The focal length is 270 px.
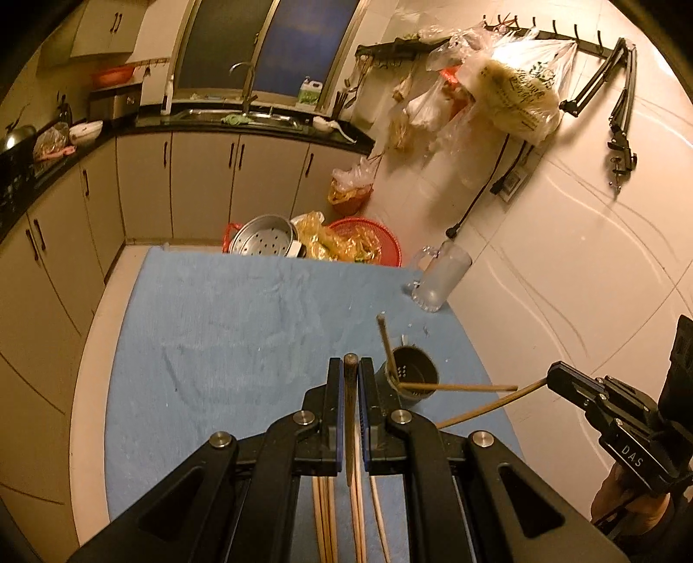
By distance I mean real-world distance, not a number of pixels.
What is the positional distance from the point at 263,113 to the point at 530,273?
5.526 ft

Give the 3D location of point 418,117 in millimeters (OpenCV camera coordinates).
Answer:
(259, -642, 766)

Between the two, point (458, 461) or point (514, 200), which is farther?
point (514, 200)

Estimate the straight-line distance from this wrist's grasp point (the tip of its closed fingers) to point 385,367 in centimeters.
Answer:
21.9

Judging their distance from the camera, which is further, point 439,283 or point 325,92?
point 325,92

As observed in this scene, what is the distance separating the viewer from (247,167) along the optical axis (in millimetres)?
1203

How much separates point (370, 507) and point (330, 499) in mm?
58

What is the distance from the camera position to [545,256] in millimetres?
489

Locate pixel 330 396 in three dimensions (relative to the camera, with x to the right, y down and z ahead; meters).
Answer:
(-0.006, 0.036, 0.093)

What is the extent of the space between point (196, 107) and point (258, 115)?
18.17 inches

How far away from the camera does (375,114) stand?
1.221m

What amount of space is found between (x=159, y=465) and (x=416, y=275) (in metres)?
0.678

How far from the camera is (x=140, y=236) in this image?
1267 mm

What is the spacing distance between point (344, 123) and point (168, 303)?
67.20 inches

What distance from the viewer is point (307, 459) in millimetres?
67

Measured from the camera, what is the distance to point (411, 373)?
379mm

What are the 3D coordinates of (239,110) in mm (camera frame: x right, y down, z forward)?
(-677, -1191, 1284)

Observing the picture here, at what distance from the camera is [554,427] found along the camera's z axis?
41.6 centimetres

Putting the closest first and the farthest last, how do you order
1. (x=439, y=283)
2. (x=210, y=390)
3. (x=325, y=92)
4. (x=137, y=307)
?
1. (x=210, y=390)
2. (x=137, y=307)
3. (x=439, y=283)
4. (x=325, y=92)

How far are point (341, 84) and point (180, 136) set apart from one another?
1.073 m

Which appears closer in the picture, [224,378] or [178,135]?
[224,378]

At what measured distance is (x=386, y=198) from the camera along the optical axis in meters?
1.161

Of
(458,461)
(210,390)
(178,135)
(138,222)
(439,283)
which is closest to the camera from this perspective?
(458,461)

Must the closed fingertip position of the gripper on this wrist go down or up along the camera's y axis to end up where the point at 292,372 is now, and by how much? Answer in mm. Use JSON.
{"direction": "down", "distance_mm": 78}

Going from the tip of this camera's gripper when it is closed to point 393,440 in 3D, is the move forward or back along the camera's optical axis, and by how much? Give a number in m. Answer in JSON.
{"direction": "back", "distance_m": 0.058}

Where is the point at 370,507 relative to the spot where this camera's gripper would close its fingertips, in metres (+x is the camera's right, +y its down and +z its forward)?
(0.033, 0.245, 0.141)

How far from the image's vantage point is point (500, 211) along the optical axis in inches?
23.89
